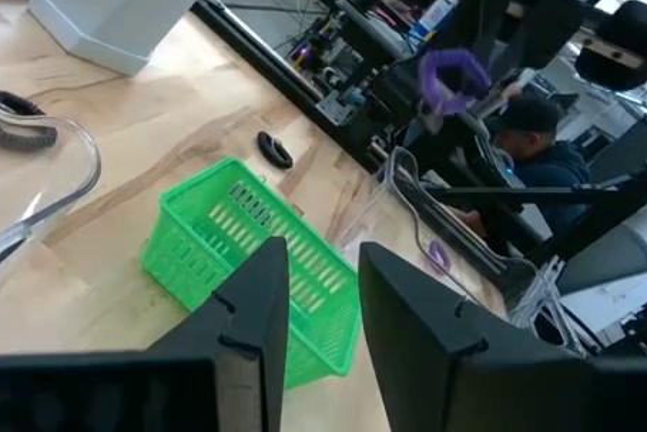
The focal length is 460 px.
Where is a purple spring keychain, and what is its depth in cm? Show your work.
Position in the image: (449, 103)
Edge pixels: (431, 52), (468, 104)
Size in pixels = √((468 - 431)² + (104 - 52)²) = 64 px
Real size ≈ 4.0 cm
Distance from the camera = focal length · real size / size in pixels = 460 · 4.0 / 64 = 28.8 cm
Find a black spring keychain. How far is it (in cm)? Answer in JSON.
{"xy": [16, 141], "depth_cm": 29.9}
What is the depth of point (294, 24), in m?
3.46
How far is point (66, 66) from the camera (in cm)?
39.0
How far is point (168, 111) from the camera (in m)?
0.46
